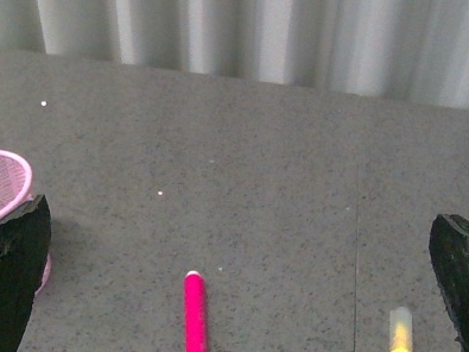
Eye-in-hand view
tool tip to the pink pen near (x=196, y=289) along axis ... 0.176 meters.
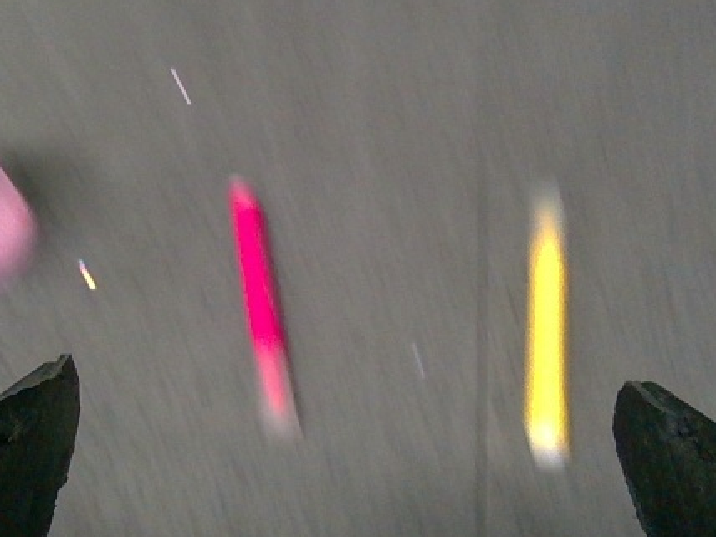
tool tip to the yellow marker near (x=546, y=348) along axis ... 0.134 meters.
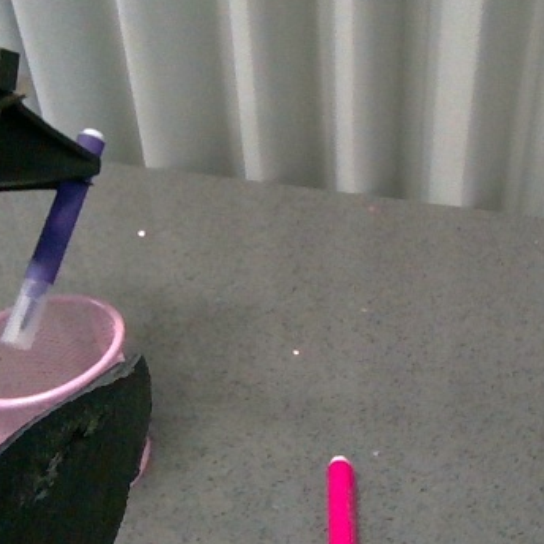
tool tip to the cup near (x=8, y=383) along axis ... 0.201 meters.
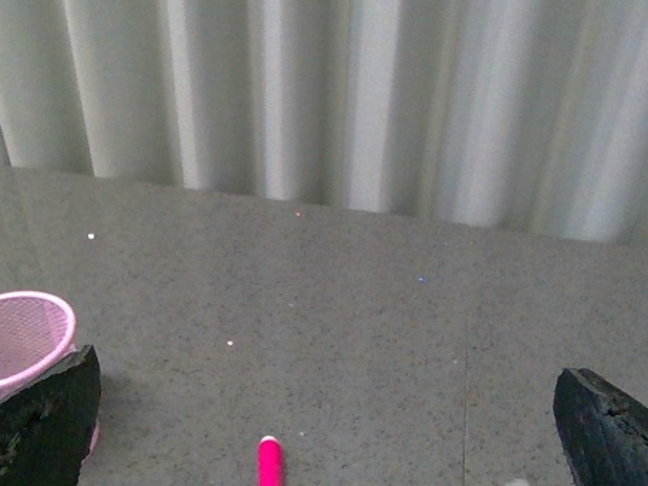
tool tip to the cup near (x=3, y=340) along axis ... 0.226 meters.
